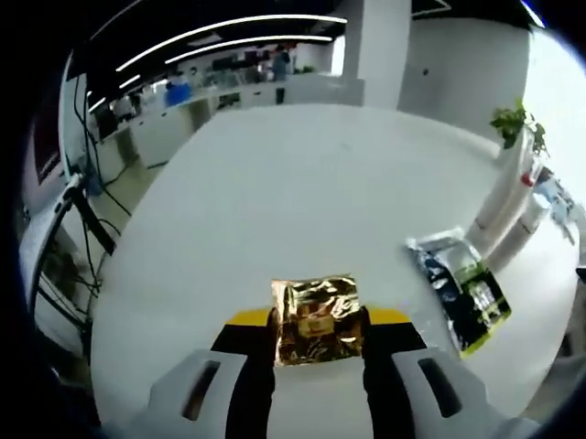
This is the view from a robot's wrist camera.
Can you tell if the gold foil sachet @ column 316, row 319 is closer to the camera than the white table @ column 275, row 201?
yes
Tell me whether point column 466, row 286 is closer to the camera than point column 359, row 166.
yes
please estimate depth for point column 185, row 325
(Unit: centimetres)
13.8
